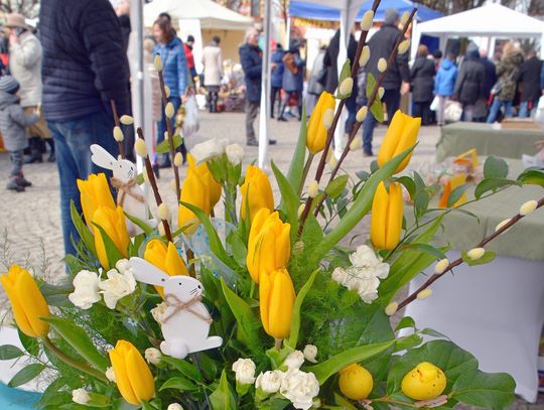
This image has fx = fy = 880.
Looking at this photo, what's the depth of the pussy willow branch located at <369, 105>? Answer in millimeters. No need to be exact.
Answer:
828 millimetres.
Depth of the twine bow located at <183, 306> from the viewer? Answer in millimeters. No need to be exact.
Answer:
732 millimetres.
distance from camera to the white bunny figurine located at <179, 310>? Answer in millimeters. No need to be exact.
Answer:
733 millimetres.
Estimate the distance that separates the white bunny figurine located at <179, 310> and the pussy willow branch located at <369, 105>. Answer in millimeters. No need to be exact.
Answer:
264 millimetres.
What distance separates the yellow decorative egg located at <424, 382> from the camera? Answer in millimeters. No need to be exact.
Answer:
744 millimetres.
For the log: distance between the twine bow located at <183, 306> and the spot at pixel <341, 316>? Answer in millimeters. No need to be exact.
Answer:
145 millimetres.
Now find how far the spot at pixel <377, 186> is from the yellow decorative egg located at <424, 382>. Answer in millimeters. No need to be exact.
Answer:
174 millimetres.
